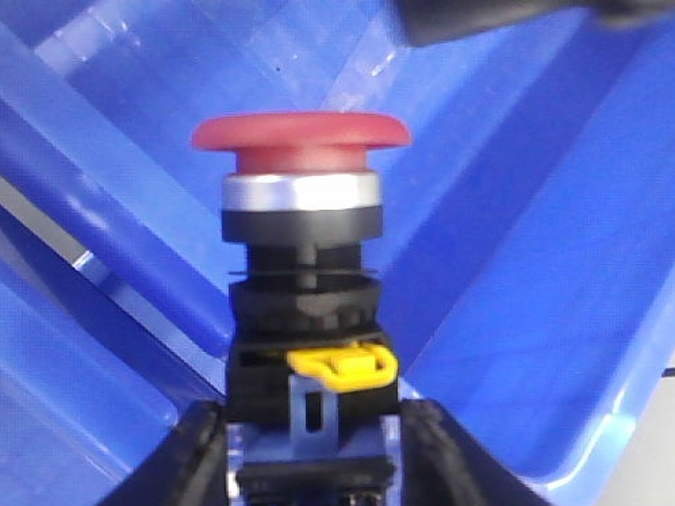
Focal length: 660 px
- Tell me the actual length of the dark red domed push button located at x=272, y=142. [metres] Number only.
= 0.04
